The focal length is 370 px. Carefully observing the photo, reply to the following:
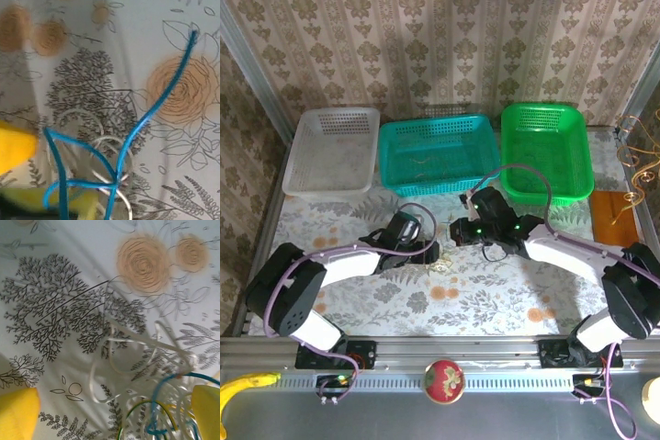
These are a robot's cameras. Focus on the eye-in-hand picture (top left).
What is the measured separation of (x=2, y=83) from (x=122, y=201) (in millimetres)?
133

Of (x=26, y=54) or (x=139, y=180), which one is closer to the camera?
(x=139, y=180)

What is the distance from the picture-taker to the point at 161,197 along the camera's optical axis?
8.22 inches

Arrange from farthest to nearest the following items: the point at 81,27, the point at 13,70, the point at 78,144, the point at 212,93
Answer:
the point at 13,70
the point at 81,27
the point at 78,144
the point at 212,93

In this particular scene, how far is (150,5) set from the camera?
23.7cm

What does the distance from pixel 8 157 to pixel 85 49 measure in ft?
0.290

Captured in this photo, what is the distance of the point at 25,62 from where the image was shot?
27.4cm

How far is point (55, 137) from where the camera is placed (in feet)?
0.795

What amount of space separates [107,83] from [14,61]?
8.4cm

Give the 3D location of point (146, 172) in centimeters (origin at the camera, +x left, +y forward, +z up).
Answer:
(-2.1, 21.5, -3.6)

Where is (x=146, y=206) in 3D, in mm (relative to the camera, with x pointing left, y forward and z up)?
(-20, 212, -55)

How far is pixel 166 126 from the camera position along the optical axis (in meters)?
0.216

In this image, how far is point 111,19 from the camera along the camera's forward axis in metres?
0.248

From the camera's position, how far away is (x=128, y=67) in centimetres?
23.5

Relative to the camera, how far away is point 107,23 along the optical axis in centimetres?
24.8

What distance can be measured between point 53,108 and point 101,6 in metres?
0.077

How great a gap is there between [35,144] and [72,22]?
0.295 ft

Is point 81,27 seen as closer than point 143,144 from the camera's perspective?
No

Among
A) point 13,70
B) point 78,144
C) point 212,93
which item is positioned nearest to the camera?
point 212,93

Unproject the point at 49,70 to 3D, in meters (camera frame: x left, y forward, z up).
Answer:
(0.044, 0.262, 0.028)

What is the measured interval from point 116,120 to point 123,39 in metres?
0.053

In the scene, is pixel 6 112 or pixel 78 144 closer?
pixel 78 144

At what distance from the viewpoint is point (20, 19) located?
0.285 meters
